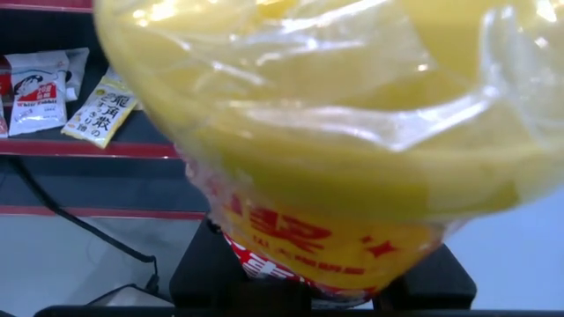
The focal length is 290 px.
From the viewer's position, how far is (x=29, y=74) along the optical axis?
743mm

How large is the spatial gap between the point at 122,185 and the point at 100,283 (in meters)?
0.345

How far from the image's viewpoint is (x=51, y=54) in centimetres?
76.4

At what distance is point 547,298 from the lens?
108.3cm

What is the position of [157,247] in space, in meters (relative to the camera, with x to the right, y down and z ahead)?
(-0.458, 0.327, 1.084)

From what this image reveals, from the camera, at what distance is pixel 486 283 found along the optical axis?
3.603ft

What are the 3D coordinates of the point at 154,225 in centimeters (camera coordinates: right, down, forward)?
(-48.1, 25.2, 111.5)

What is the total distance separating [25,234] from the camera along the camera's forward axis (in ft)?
3.531

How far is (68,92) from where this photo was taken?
2.449ft

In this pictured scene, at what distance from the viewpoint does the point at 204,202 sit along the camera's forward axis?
106.2 cm

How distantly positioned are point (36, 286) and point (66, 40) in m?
0.837

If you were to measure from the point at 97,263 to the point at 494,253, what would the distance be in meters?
1.506

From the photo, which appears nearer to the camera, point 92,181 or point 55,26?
point 55,26

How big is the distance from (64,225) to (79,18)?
765 millimetres

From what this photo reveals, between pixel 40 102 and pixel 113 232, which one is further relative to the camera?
pixel 113 232

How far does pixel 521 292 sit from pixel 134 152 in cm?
141.5

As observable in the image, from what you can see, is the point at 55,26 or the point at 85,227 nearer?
the point at 55,26

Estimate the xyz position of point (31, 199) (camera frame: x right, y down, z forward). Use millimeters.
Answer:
(-910, 142, 1064)

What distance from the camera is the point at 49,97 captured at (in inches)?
28.66

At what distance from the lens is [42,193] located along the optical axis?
3.500 ft

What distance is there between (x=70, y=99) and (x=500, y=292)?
5.090 ft
